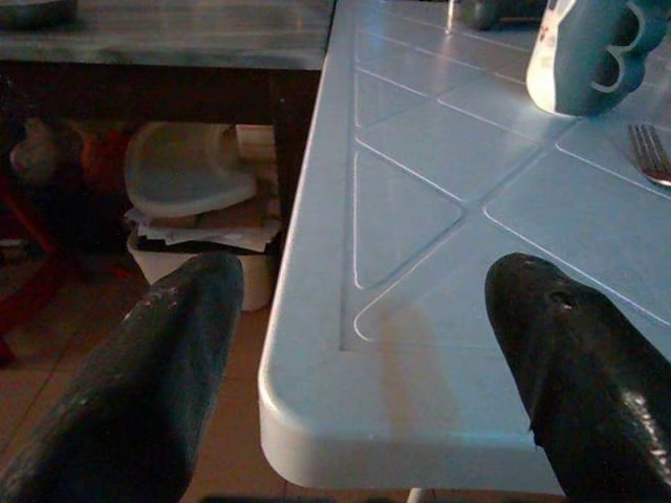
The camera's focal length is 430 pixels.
Input: How far is the point at (451, 424) from where the picture was taken? Tell me briefly.
Output: The scene depth at the point at (451, 424) is 13.1 cm.
Input: Is the point at (309, 217) located more distant from the camera compared to the point at (83, 301)?
Output: No
Input: For this image, determine the depth of the point at (639, 28). Use a full sentence.
Output: The distance between the lens and the point at (639, 28) is 26.9 cm.
Input: Compute the depth of the point at (349, 408) in camera coordinates. Use a full sentence.
Output: From the lens, the point at (349, 408) is about 13.4 cm away.
Input: Between the point at (309, 217) and the point at (349, 408), what's the distance? Use a full sentence.
Output: The vector from the point at (309, 217) to the point at (349, 408) has a length of 10.1 cm.
Input: depth of the point at (209, 181)
Use a full sentence.
Output: The camera sees the point at (209, 181) at a depth of 89.7 cm.
